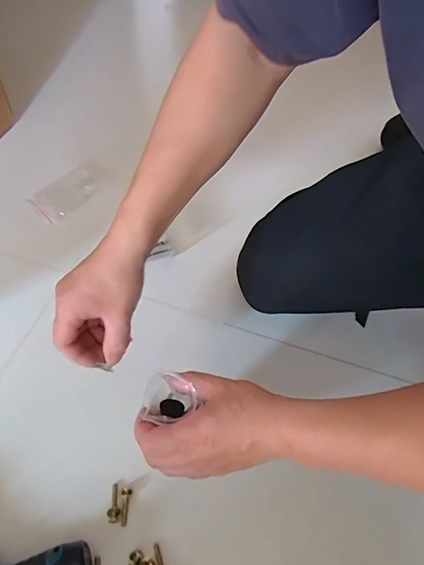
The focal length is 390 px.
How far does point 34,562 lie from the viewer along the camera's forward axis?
1.211 ft

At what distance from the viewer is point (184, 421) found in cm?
33.8

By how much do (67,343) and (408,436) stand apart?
30.5 cm

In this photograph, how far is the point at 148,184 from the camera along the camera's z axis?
1.246ft

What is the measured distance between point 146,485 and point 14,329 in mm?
269

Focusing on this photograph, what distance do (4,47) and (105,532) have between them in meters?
1.289

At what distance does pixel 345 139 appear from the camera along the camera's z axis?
0.789 meters

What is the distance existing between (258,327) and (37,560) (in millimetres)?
361

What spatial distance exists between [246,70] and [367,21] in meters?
0.116

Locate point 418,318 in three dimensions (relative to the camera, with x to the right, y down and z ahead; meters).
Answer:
(0.287, 0.050, 0.548)

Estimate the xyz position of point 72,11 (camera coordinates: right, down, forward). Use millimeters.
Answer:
(-463, -901, 1307)

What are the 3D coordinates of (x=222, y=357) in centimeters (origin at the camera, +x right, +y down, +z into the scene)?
(1.4, 10.4, 54.2)

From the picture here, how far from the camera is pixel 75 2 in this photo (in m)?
1.306

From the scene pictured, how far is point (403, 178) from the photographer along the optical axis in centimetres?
42.5

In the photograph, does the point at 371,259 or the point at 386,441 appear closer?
the point at 386,441

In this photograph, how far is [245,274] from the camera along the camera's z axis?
0.538 meters

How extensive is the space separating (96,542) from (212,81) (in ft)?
1.520

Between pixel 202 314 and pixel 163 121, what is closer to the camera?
pixel 163 121

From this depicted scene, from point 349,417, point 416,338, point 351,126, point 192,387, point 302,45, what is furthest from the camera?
point 351,126

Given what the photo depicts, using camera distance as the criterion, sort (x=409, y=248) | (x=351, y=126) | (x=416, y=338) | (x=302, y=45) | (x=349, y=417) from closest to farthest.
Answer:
(x=349, y=417) → (x=302, y=45) → (x=409, y=248) → (x=416, y=338) → (x=351, y=126)

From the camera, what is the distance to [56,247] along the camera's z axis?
627mm

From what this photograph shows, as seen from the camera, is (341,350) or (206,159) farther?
(341,350)

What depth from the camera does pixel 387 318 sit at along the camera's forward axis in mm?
558
